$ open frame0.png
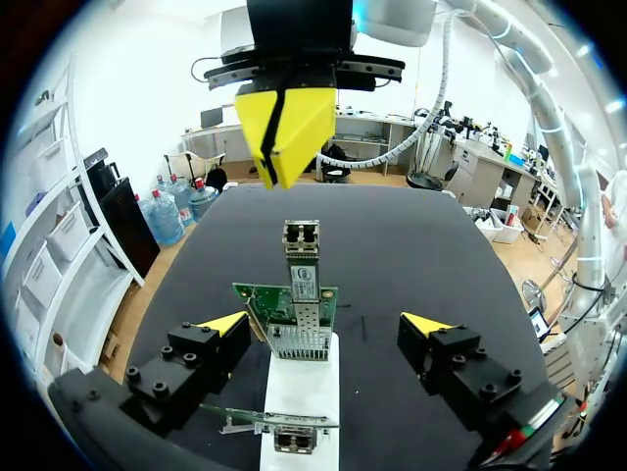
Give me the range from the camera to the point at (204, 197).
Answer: About 51.5 in
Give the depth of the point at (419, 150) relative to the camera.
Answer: About 84.2 in
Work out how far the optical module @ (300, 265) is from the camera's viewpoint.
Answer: About 4.4 in
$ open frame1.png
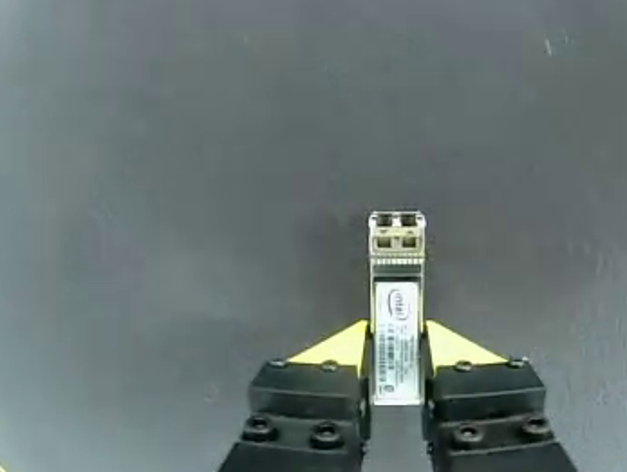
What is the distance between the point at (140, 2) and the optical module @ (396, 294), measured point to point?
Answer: About 5.7 in
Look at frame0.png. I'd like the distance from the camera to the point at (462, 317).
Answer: About 9.8 in
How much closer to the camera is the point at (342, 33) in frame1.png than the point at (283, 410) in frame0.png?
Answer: 2.2 in
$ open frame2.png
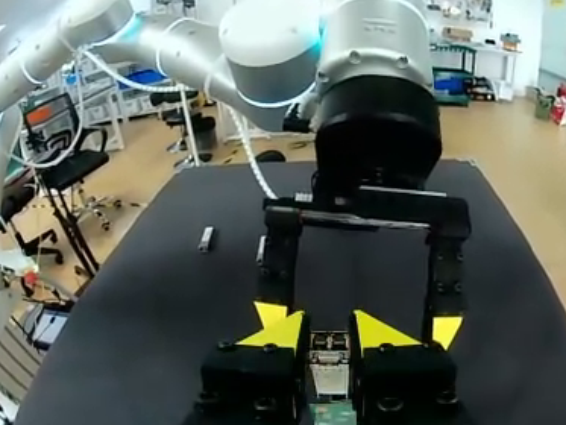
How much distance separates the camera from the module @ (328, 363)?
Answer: About 4.3 in
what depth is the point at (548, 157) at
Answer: About 77.3 in
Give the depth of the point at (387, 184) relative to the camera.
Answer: About 7.3 in
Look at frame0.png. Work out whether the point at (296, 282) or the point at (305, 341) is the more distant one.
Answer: The point at (305, 341)
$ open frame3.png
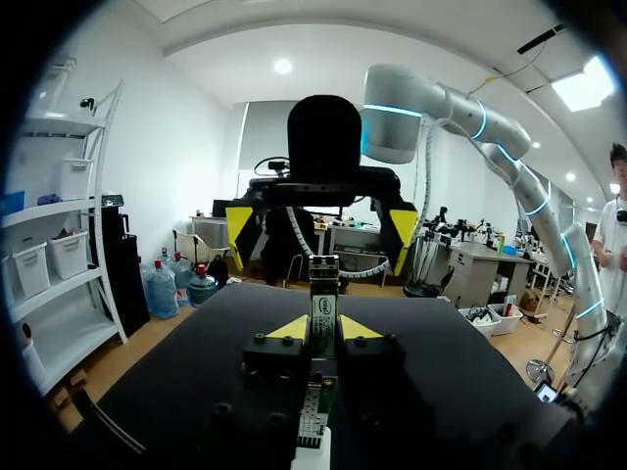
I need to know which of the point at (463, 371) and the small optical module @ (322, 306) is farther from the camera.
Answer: The point at (463, 371)
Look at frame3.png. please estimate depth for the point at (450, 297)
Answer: About 65.4 in
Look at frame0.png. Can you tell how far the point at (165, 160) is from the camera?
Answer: About 68.1 in
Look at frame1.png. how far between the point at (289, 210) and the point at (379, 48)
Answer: About 2.2 in
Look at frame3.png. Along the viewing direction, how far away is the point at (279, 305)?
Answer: About 19.3 in
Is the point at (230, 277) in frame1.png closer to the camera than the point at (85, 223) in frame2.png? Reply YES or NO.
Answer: YES
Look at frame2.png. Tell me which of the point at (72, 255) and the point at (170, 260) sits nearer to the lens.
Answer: The point at (170, 260)
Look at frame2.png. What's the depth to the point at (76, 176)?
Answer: About 64.3 in
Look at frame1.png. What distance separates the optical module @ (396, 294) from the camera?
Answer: About 3.9 in
